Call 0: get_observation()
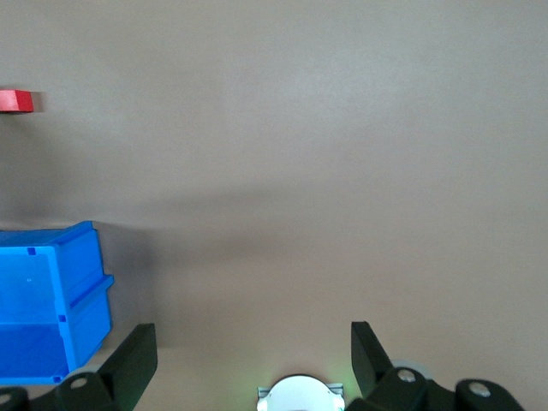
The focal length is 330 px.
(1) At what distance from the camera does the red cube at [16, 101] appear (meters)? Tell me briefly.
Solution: Approximately 0.575m.
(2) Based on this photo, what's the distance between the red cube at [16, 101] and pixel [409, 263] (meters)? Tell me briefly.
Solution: ~0.778m
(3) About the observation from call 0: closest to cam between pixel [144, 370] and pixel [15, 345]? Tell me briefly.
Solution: Pixel [144, 370] is closer to the camera.
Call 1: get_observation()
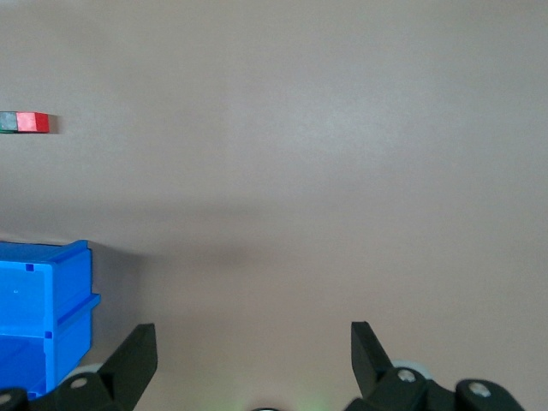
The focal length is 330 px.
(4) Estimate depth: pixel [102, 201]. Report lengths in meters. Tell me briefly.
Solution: Looks like 0.676m.
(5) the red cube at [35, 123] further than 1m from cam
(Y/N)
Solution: N.
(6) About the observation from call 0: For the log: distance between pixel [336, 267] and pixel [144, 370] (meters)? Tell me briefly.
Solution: About 0.549m, straight-line.
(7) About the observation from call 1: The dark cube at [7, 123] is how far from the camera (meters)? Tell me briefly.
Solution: That's 0.611m.
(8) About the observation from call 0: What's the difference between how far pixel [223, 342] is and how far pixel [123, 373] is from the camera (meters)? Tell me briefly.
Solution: Something like 0.590m.
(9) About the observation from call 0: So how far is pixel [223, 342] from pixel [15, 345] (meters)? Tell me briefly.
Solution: About 0.405m apart.
